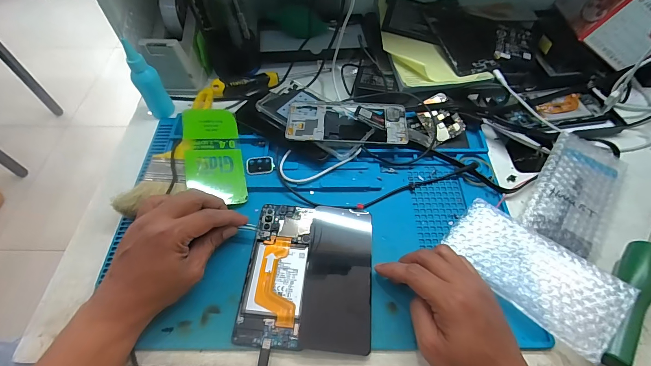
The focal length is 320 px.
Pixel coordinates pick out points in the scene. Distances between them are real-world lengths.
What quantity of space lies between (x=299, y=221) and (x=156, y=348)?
0.632 feet

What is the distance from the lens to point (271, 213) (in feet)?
1.303

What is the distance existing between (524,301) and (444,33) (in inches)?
15.96

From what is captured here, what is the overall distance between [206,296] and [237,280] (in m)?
0.034

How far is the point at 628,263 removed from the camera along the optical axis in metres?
0.341

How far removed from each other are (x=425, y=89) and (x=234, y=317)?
388 mm

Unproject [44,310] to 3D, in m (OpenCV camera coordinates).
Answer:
(-0.296, 0.135, 0.342)

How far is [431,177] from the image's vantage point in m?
0.432

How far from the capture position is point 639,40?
45.9 centimetres

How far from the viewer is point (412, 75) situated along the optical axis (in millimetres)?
480

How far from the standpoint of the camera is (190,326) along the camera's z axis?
0.333 m

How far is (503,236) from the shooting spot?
0.367m

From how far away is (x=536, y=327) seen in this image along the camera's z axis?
31.9cm

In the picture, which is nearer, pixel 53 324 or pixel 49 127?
pixel 53 324

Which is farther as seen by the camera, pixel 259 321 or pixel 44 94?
pixel 44 94

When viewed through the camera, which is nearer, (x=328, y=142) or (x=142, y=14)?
(x=328, y=142)

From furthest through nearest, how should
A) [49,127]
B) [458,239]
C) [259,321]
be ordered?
[49,127] → [458,239] → [259,321]

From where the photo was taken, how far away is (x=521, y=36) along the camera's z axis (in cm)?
53.5

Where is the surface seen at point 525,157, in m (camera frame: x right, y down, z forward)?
(0.273, -0.035, 0.441)

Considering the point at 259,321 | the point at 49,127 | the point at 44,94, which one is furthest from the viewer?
the point at 49,127

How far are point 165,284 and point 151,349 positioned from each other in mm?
79

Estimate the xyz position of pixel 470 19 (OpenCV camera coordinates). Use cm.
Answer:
(24.2, -27.2, 53.9)

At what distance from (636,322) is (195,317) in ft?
1.413
